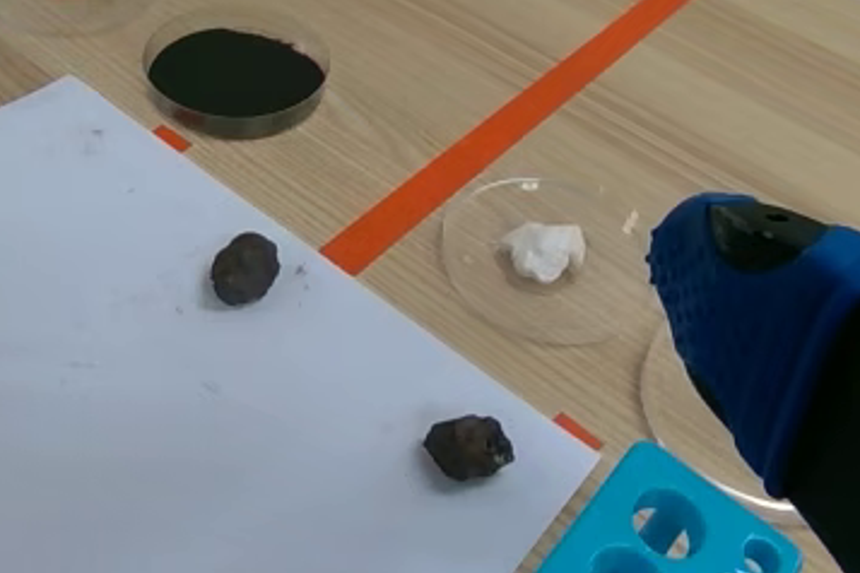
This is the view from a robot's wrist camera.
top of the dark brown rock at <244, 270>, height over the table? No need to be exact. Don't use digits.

Twenty millimetres

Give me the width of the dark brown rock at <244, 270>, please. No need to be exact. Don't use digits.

Twenty-nine millimetres

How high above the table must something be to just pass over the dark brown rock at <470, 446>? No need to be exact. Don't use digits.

Twenty-three millimetres

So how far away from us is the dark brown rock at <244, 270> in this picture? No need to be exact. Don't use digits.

Three hundred sixty-three millimetres

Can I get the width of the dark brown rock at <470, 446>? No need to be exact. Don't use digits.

Twenty-six millimetres

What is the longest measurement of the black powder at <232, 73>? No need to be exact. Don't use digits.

Eighty-two millimetres

